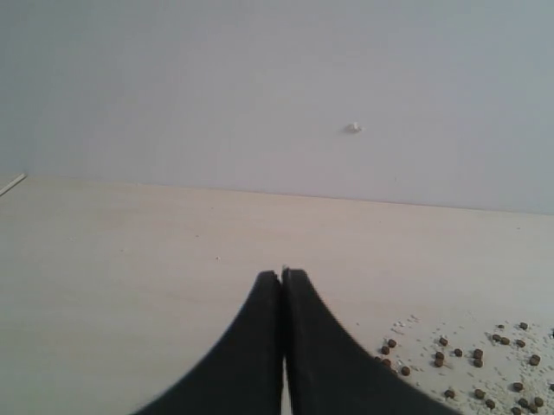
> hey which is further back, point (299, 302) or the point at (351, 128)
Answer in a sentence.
The farther one is the point at (351, 128).
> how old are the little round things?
i can't tell their age from a photo.
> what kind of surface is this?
it's a flat, pale tan surface that looks like a tabletop.
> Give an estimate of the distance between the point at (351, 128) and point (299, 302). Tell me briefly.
Straight line: 59.3 cm.
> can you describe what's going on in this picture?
a dark gripper pokes in from the bottom over a mostly bare, pale tan surface. lots of small, dark brown roundish bits are scattered at the lower right. behind it is a plain greyish wall with a small white thing on it.
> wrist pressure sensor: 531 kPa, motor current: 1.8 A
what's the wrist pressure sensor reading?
the wrist pressure sensor reads 531 kPa.
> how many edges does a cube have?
twelve edges
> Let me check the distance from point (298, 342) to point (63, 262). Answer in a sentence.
My estimate is 48.2 cm.
